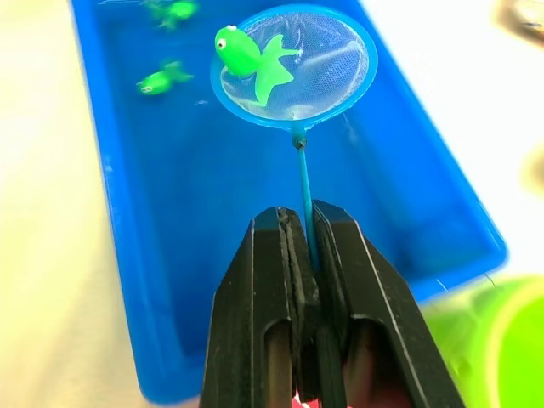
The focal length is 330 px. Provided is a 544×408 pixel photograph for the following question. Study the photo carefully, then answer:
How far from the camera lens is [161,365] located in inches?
5.09

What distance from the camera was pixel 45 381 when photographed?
0.19m

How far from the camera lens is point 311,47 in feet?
0.54

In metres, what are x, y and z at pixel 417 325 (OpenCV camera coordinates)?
(0.025, 0.021, 0.057)

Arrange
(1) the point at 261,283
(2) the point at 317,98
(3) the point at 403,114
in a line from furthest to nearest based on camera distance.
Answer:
(3) the point at 403,114 > (2) the point at 317,98 > (1) the point at 261,283

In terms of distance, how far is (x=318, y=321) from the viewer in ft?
0.20

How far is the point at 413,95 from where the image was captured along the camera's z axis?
0.21 metres

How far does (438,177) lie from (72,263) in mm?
240

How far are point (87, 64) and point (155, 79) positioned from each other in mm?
52

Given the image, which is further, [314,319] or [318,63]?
[318,63]

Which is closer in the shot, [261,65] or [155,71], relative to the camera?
[261,65]

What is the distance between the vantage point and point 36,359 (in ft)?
0.63

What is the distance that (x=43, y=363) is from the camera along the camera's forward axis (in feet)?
0.62

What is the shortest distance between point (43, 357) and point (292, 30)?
230 mm

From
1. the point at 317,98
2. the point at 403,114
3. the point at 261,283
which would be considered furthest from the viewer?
the point at 403,114

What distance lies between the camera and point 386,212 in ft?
0.76

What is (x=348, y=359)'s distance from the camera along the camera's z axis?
0.198ft

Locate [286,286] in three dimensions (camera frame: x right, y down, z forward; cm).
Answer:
(0.3, 1.6, 6.1)

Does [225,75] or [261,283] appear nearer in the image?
[261,283]

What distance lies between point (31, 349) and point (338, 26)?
24.8cm

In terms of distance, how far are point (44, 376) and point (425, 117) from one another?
0.895ft

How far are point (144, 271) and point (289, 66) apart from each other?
11.8cm

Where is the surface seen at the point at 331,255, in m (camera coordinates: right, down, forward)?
(0.012, 0.011, 0.067)
